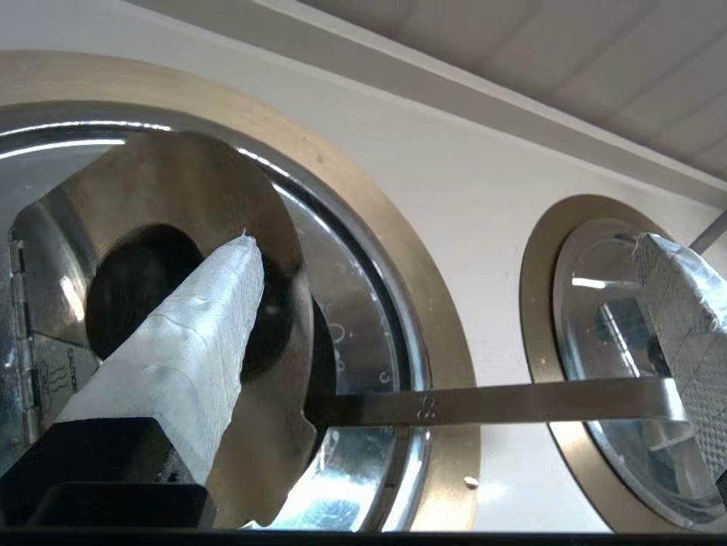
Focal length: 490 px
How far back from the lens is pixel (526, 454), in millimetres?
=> approx. 278 millimetres
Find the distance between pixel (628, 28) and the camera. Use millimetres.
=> approx. 351 millimetres
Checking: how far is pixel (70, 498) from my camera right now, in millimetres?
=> approx. 66 millimetres
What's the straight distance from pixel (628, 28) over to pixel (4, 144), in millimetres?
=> approx. 391 millimetres
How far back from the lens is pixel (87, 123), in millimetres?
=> approx. 233 millimetres
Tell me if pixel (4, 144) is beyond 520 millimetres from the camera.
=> no
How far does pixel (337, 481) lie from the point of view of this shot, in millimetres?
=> approx. 220 millimetres
